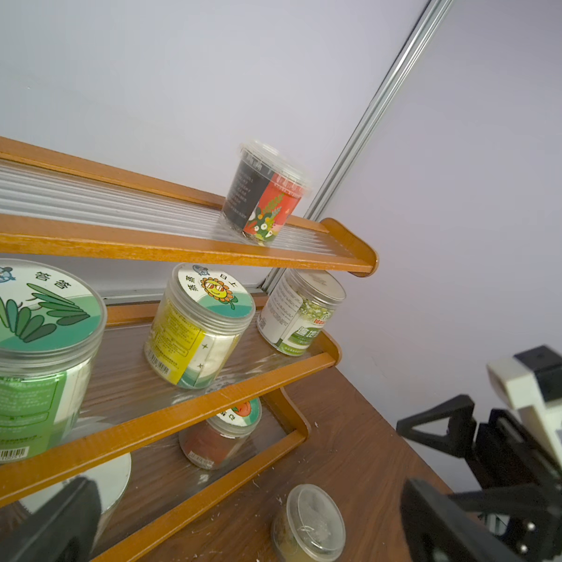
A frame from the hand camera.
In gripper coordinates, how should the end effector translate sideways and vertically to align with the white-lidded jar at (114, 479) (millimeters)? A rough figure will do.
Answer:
left by 102 / down by 141
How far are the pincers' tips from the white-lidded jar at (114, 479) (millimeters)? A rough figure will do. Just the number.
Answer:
200
